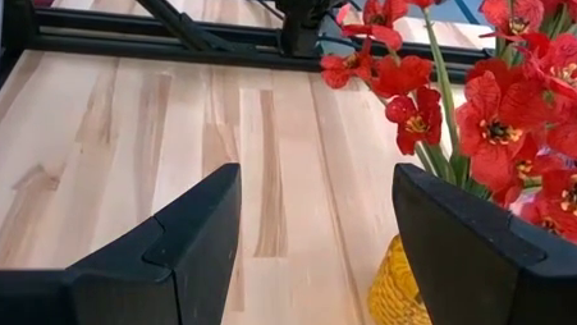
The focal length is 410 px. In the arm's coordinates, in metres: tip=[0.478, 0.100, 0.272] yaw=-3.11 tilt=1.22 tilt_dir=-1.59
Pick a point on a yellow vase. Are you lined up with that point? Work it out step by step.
Yellow vase: pixel (404, 291)
Spot straight below the gripper: below the picture
Gap right in the picture ≈ 0.114 m
Gap up in the picture ≈ 0.082 m
Picture right, in the arm's axes = (cos(yaw), sin(yaw)) = (cos(-3.11), sin(-3.11)) = (-1.000, -0.032)
Picture up, in the arm's axes = (-sin(yaw), cos(yaw)) = (0.032, -1.000)
Move = gap right × picture right + gap up × picture up = 0.114 × (-1.000, -0.032) + 0.082 × (0.032, -1.000) = (-0.111, -0.086) m
New position = tip + move = (0.478, 0.100) + (-0.111, -0.086) = (0.367, 0.014) m
Distance to move = √((-0.111)² + (-0.086)²) = 0.140 m
Lined up (within 0.02 m)? 0.140 ≥ 0.02, so no
